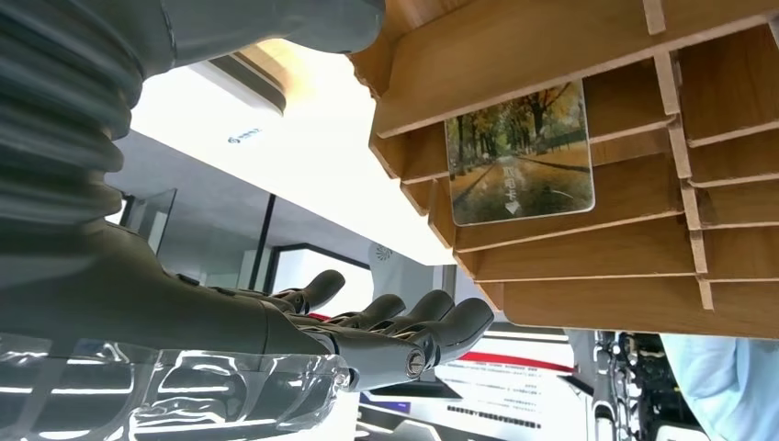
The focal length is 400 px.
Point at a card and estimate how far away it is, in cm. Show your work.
Location: (517, 146)
Edges: (449, 161), (588, 145)
Span in the image = sqrt((588 - 449)^2 + (161 - 145)^2) = 140 px
Physical span ≈ 5.0 cm
Depth = focal length * physical span / span in the image = 400 * 5.0 / 140 = 14.3 cm
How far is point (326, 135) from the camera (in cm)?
32.3
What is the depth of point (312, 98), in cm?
27.8
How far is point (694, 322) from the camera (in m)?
0.171
